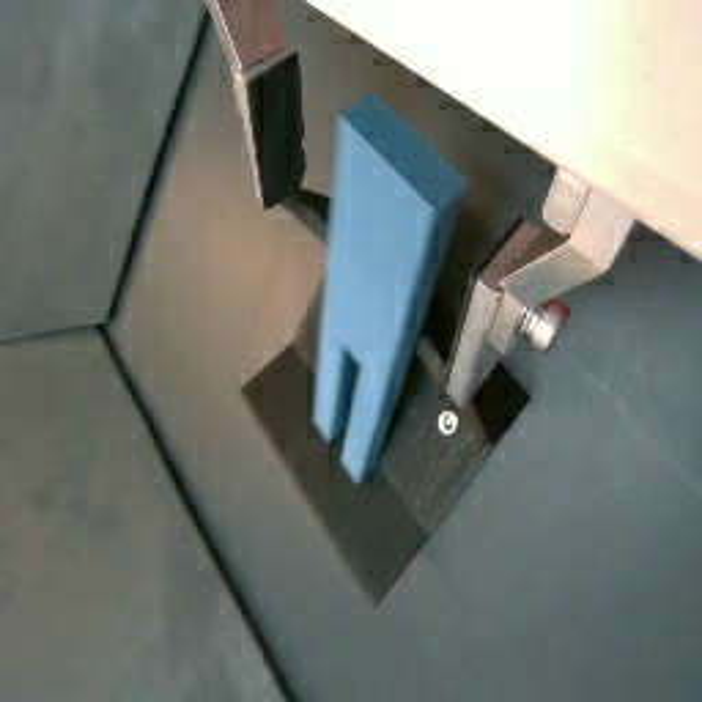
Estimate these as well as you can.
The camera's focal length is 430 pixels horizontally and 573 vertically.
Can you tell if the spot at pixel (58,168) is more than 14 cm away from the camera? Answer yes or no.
yes
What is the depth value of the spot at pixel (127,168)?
33.6 cm
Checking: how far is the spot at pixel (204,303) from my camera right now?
32.4 cm
